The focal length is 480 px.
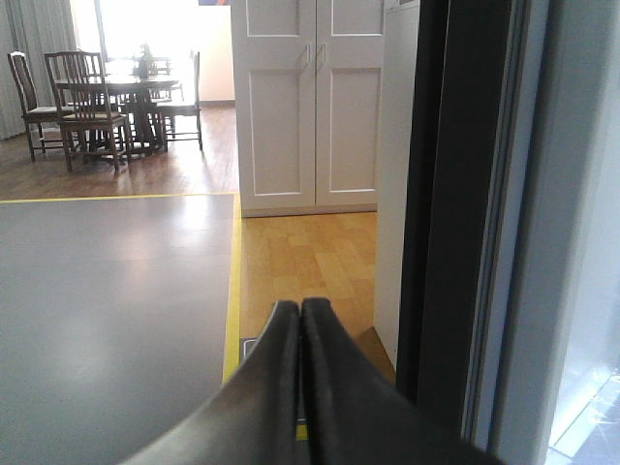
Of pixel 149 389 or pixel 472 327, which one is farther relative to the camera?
pixel 149 389

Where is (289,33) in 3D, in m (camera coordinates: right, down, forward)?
(-0.050, -0.974, 2.624)

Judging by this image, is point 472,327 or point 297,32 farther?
point 297,32

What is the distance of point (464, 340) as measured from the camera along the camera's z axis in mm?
297

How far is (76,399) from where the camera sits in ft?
4.824

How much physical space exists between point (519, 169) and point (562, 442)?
0.284 m

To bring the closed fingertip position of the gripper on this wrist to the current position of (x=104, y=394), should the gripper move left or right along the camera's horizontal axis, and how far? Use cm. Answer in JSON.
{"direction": "left", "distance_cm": 60.0}

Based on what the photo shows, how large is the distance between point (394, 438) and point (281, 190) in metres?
2.880

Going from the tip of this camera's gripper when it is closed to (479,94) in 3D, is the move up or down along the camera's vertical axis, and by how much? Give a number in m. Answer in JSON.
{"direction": "up", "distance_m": 0.093}

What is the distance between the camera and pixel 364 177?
9.728 ft

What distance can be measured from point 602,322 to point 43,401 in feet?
5.061

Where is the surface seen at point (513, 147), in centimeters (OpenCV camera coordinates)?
(11.4, -3.4, 25.4)

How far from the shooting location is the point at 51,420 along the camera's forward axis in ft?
4.563

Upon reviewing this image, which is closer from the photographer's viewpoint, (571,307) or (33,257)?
(571,307)

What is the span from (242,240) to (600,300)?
89.20 inches

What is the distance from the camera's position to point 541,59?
0.246 m

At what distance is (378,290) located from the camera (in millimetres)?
1714

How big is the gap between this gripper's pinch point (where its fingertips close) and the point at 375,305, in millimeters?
1699

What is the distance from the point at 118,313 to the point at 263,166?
1.266 metres

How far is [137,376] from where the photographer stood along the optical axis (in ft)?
5.155

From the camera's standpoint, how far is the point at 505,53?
24.5 cm

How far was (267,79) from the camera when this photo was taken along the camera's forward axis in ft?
8.852

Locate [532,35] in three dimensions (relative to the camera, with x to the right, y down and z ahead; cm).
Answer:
(11.6, -8.8, 24.0)

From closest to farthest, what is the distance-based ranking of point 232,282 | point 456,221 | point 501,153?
point 501,153 → point 456,221 → point 232,282

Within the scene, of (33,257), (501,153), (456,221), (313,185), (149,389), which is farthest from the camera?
(313,185)

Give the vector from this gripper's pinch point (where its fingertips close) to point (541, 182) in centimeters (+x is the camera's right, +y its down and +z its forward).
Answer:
(13.1, -4.6, 14.0)

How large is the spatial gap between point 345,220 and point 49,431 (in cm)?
191.5
